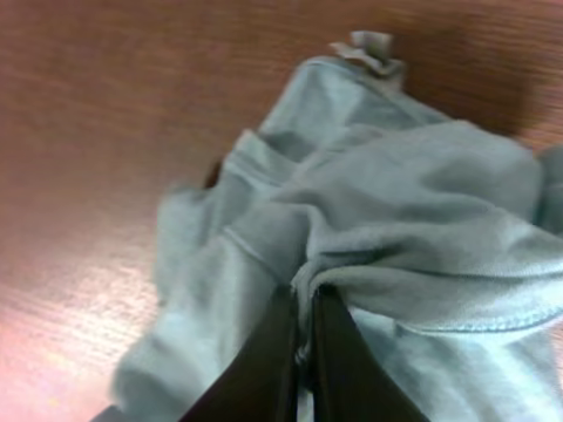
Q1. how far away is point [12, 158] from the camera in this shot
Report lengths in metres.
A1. 0.272 metres

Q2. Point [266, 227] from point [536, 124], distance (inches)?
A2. 4.8 inches

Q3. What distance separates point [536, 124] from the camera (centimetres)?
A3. 14.9 centimetres

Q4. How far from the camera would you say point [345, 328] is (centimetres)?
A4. 7.4 centimetres

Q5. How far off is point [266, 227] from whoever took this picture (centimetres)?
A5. 11.1 centimetres

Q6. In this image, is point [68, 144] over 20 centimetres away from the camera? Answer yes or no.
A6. yes

